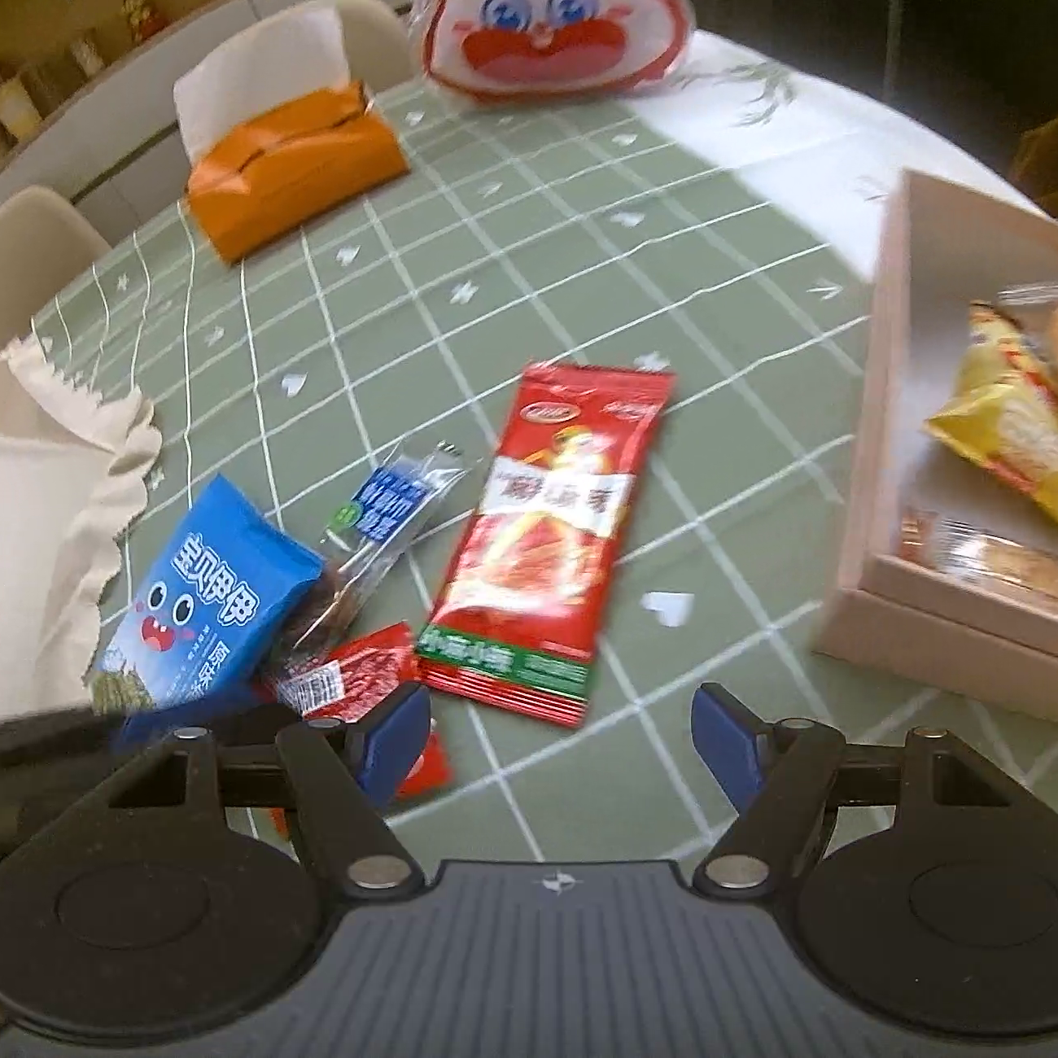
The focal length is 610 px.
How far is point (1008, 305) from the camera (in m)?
0.20
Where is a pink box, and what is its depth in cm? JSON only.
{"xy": [955, 244], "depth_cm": 20.2}
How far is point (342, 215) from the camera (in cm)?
36.1
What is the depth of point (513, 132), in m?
0.37
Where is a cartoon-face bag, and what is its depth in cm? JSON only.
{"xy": [490, 49], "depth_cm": 33.8}
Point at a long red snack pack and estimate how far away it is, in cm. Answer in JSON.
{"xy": [508, 637], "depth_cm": 20.3}
